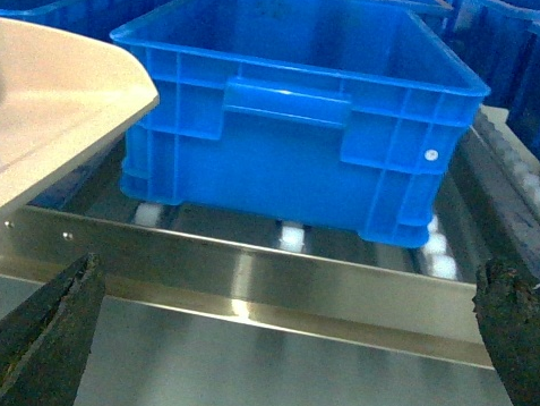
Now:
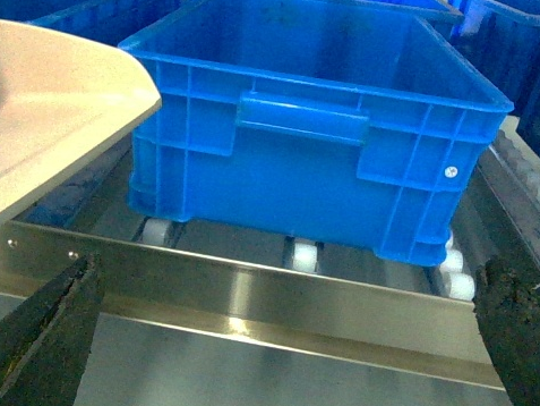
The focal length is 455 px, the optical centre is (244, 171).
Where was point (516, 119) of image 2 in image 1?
[506, 111]
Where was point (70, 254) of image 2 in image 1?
[70, 236]
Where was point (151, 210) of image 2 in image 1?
[143, 194]
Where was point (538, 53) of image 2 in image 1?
[526, 46]
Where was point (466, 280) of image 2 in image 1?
[449, 262]
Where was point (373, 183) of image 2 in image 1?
[356, 166]
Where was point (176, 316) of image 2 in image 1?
[167, 296]
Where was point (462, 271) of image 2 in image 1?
[445, 253]
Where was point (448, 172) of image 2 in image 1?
[428, 155]
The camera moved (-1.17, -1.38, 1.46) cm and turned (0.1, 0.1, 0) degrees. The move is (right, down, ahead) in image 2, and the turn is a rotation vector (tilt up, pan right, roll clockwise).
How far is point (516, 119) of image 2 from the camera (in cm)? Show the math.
In image 1: (506, 111)
Lens distortion: small
With the camera's turn undone = (506, 111) rotated by (-0.1, -0.1, 0) degrees = (505, 112)
Shift in x = 505 - 516 = -11 px
Pixels from centre = 505 - 244 = 261 px
Depth = (focal length * move right - pixels from centre * move ahead) / shift = (455 * (-1.17) - 261 * 1.46) / (-11) = (-532.35 - 381.06) / (-11) = -913.41 / (-11) = 83.0 cm
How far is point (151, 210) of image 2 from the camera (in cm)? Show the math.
In image 1: (143, 194)
Lens distortion: small
With the camera's turn undone = (143, 194) rotated by (-0.1, -0.1, 0) degrees = (142, 195)
Shift in y = 195 - 210 = -15 px
Pixels from centre = 195 - 171 = 24 px
Depth = (focal length * move down - pixels from centre * move ahead) / shift = (455 * (-1.38) - 24 * 1.46) / (-15) = (-627.9 - 35.04) / (-15) = -662.94 / (-15) = 44.2 cm
